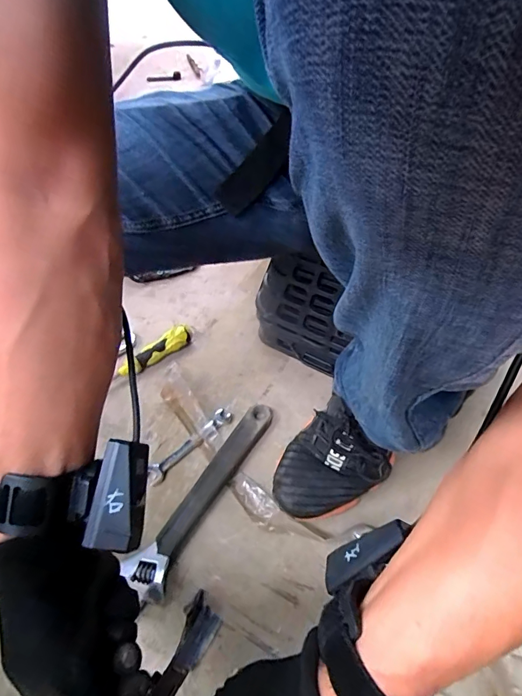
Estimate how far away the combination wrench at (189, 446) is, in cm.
51.2
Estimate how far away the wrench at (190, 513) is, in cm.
47.4
